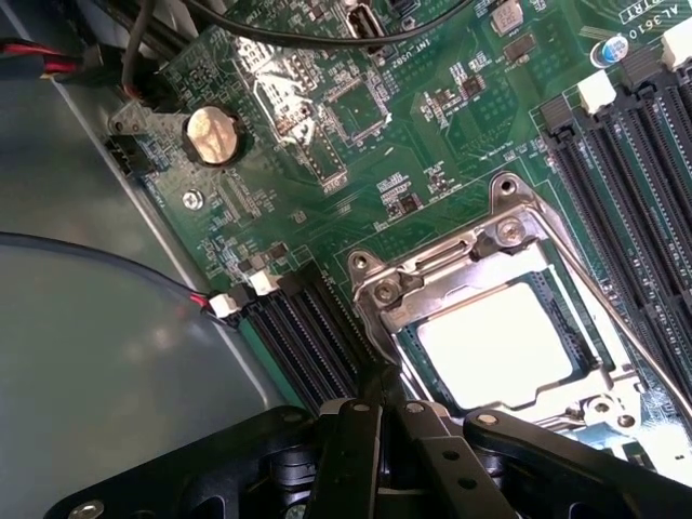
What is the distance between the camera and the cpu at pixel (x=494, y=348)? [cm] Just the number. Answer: 14.8
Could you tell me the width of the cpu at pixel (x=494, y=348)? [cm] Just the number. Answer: 4.3
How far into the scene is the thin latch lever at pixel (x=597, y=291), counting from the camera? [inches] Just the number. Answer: 4.9
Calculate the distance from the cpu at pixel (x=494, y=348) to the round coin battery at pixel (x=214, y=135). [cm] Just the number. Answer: 12.5
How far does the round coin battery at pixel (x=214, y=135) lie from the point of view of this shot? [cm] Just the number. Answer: 15.2
